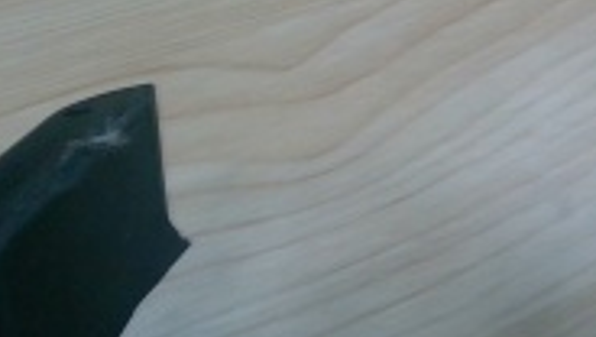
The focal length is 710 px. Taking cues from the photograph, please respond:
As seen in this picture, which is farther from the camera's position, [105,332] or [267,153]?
[267,153]

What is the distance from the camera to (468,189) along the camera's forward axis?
13.9cm

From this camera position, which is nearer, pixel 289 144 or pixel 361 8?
pixel 289 144

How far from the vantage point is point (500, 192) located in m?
0.138

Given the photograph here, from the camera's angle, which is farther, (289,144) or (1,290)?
(289,144)

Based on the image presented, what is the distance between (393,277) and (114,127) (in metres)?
0.064

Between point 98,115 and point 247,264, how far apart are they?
5.3 cm

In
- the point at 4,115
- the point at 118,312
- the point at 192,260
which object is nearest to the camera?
the point at 118,312

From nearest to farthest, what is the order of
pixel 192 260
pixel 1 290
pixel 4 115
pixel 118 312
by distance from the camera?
pixel 1 290 < pixel 118 312 < pixel 192 260 < pixel 4 115

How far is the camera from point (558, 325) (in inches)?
4.81

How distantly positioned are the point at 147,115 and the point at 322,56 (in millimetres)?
76

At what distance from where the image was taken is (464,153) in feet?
0.470

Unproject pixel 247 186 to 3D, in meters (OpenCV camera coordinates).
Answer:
(-0.009, 0.003, 0.143)

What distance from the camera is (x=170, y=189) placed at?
0.474ft

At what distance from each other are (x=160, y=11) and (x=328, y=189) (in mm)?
65

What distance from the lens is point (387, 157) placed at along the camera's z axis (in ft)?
0.474

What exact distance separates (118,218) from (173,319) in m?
0.048

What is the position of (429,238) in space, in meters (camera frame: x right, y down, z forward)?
(0.025, 0.013, 0.134)

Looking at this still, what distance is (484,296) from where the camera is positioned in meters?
0.126

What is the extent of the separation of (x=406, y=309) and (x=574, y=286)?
0.031 meters

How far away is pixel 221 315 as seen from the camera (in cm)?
12.9

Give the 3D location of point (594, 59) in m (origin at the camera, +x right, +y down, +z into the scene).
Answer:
(0.069, -0.025, 0.155)

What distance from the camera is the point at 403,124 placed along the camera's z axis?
148 millimetres
